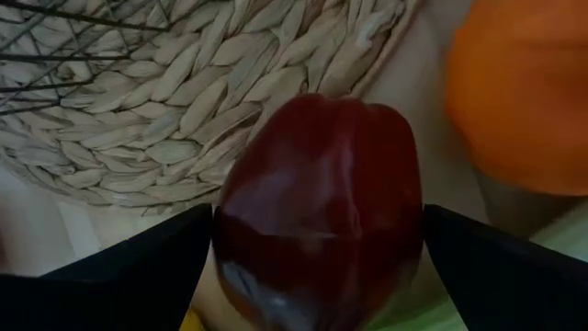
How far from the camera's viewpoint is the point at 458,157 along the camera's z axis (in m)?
0.14

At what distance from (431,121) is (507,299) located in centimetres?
8.7

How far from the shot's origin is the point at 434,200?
0.14 metres

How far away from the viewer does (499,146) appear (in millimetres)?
97

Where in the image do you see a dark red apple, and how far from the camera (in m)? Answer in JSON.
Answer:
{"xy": [316, 207], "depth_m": 0.086}

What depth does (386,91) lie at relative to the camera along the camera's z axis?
0.14 m

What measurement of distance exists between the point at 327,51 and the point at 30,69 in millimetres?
184

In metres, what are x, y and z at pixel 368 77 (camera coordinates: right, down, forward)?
(0.034, -0.042, 0.138)

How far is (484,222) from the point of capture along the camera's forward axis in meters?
0.14

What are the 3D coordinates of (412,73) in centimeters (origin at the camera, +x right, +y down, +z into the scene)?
(5.4, -4.4, 13.8)

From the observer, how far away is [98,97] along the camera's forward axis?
0.17 m

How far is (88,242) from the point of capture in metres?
0.19

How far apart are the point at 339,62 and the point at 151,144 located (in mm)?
111

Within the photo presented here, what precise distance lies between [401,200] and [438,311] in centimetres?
7.0

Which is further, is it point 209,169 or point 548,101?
point 209,169

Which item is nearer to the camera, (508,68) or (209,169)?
(508,68)

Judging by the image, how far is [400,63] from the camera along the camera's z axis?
139mm

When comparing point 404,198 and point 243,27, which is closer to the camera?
point 404,198
